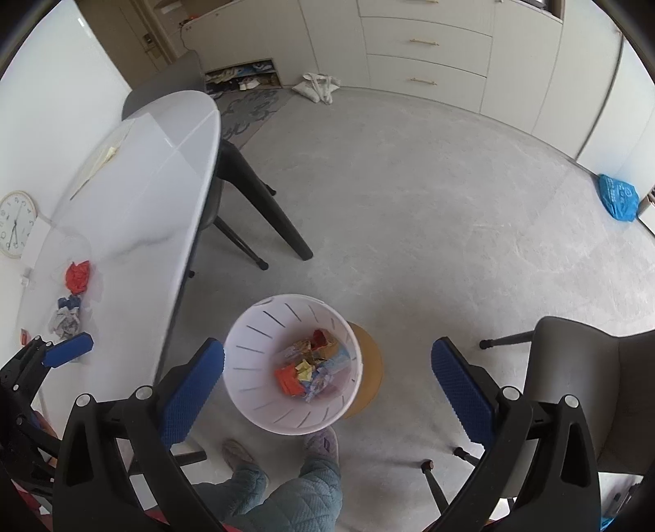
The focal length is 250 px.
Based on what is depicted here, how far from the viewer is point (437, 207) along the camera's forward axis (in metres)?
1.049

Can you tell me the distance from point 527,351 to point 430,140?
1.194 m

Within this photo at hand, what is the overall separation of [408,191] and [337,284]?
0.558 m

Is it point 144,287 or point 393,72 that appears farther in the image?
point 393,72

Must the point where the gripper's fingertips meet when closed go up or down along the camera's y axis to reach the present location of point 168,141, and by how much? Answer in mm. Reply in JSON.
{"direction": "up", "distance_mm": 289}

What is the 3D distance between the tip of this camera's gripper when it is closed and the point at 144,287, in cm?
25.0

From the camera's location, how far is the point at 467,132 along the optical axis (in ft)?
3.939

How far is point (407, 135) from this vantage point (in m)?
1.260

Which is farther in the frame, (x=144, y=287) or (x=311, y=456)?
(x=311, y=456)

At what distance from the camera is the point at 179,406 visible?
2.62 inches

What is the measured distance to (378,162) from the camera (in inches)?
47.70

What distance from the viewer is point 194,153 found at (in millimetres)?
329

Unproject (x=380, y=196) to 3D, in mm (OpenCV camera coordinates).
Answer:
(253, -342, 1125)

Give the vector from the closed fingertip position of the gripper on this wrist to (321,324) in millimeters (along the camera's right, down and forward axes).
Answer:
(-12, 82, 410)

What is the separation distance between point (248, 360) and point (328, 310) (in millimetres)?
212

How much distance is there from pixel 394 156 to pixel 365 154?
0.515ft

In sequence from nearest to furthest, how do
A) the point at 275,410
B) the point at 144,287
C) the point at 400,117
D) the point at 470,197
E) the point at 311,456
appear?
the point at 144,287 < the point at 275,410 < the point at 311,456 < the point at 470,197 < the point at 400,117

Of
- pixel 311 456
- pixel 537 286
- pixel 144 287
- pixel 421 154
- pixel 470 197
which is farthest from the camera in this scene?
pixel 421 154

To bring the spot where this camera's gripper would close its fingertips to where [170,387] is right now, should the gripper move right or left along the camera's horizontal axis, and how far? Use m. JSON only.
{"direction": "left", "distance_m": 0.056}

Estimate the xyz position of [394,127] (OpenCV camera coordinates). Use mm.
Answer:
(403, -850, 1303)

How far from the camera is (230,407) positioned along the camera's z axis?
87.4 cm

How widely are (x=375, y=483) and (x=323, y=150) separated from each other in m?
1.617

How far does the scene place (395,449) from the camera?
2.341ft

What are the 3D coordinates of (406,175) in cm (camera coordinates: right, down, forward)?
(39.6, -46.6, 114.7)

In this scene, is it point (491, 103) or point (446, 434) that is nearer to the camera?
point (446, 434)

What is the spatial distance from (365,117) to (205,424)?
1892 millimetres

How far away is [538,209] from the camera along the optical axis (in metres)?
0.940
